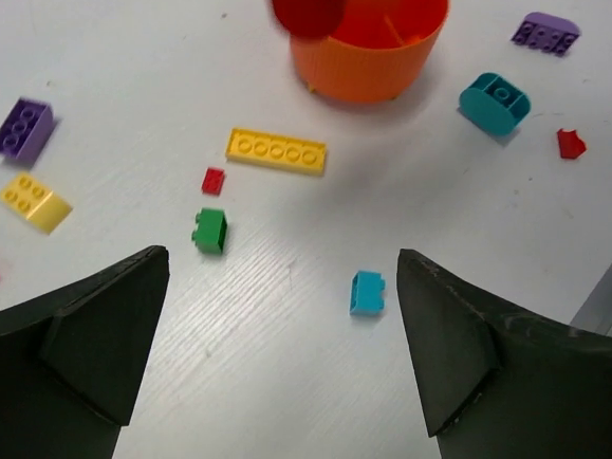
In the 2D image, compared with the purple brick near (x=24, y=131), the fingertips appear lower.
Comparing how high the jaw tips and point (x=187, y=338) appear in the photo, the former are higher.
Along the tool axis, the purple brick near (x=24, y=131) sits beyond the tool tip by 221 millimeters.
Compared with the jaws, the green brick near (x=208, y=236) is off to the left.
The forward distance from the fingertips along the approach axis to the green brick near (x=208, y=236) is 120 millimeters.
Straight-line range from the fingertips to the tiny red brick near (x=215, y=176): 261 millimeters.
